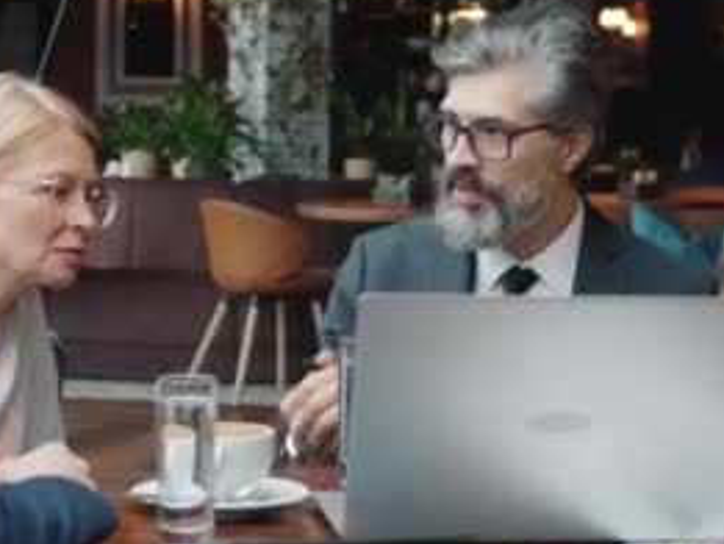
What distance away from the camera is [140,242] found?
9166mm

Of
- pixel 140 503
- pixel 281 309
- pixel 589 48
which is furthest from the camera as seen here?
pixel 281 309

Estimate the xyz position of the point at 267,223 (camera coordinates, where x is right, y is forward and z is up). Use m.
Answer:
(-0.40, 8.38, 0.21)

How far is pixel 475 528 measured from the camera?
193 cm

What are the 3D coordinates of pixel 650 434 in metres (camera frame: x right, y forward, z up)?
(0.28, 1.87, -0.15)

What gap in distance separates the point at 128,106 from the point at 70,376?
160 cm

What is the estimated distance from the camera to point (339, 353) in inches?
85.8

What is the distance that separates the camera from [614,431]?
73.1 inches

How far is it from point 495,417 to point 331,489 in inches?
20.6

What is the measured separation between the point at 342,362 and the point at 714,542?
0.44 m

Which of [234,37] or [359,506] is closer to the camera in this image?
[359,506]

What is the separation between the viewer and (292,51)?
983cm

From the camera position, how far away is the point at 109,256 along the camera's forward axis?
30.0 ft

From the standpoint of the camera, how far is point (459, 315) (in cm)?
177

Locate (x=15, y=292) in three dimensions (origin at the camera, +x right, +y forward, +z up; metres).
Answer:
(-0.44, 2.51, -0.03)

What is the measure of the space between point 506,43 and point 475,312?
3.58 ft

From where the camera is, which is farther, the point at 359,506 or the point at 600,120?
the point at 600,120

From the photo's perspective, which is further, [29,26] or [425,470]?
[29,26]

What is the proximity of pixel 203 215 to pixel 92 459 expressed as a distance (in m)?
1.82

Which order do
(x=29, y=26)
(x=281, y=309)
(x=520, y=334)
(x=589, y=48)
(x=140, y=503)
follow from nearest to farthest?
1. (x=520, y=334)
2. (x=140, y=503)
3. (x=589, y=48)
4. (x=281, y=309)
5. (x=29, y=26)

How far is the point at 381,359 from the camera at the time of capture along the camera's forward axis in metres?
1.77

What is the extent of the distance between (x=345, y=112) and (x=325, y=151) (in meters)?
0.46

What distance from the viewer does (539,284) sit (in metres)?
2.89
